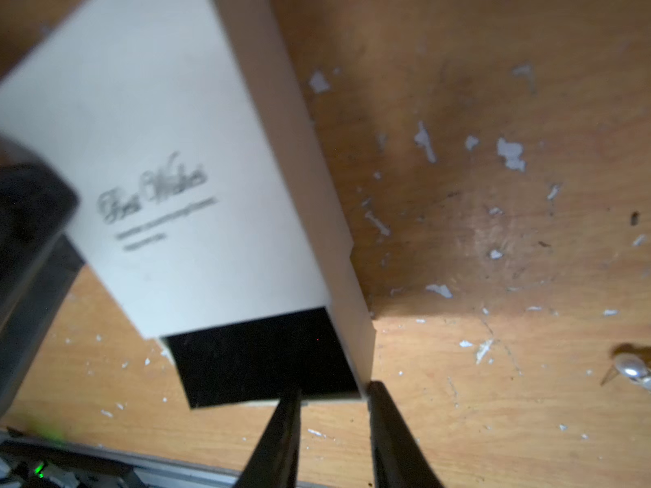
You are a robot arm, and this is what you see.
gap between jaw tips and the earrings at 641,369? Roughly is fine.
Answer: 4 inches.
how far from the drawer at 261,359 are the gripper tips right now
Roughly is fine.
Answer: 1 inch.
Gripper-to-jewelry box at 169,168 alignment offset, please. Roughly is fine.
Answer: Left by 2 inches and up by 3 inches.
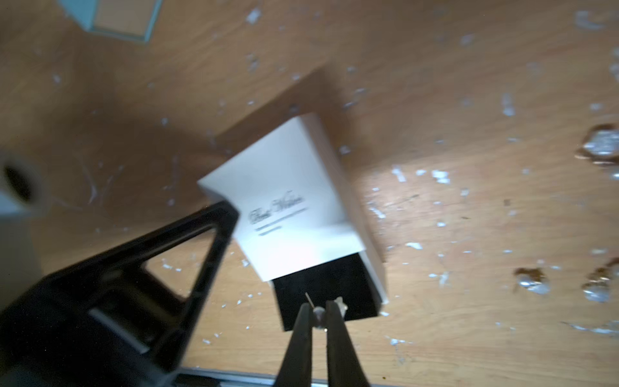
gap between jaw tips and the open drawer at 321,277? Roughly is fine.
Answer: 2 inches.
